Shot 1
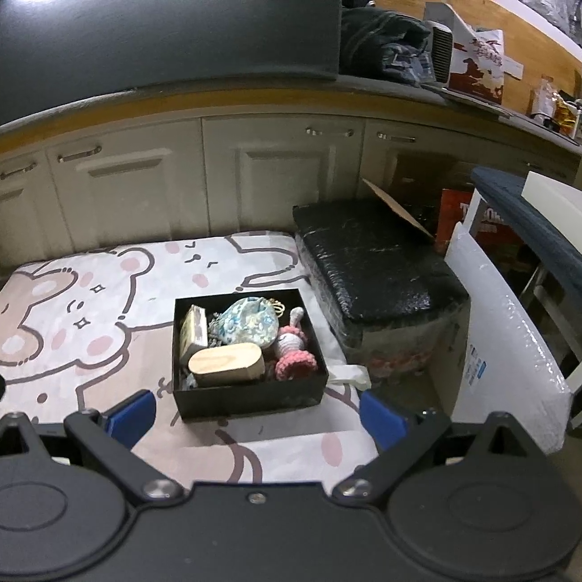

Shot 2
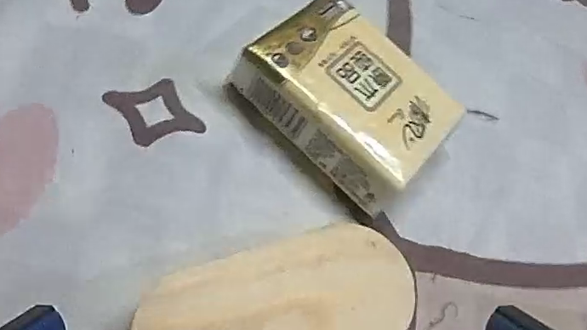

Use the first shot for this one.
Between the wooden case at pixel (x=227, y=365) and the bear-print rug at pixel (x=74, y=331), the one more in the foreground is the wooden case.
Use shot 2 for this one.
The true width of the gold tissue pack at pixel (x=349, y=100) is 7.4 centimeters.
